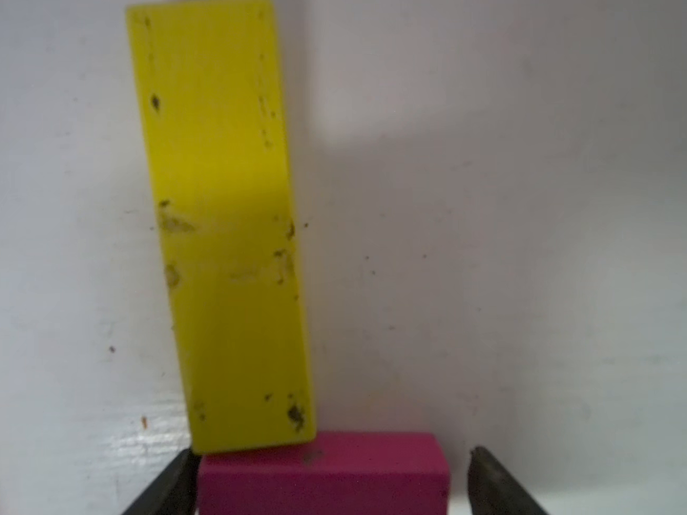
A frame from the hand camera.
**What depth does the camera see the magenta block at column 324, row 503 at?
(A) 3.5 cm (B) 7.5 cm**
(B)

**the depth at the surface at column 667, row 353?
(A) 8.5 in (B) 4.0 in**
(B)

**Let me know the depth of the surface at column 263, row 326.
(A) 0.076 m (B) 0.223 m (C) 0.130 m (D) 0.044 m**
(A)

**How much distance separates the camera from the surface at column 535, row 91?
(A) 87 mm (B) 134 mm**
(A)

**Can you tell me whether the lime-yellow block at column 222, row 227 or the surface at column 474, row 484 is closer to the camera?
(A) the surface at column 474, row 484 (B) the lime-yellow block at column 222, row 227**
(B)

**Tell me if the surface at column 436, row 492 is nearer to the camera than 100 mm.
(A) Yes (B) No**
(A)

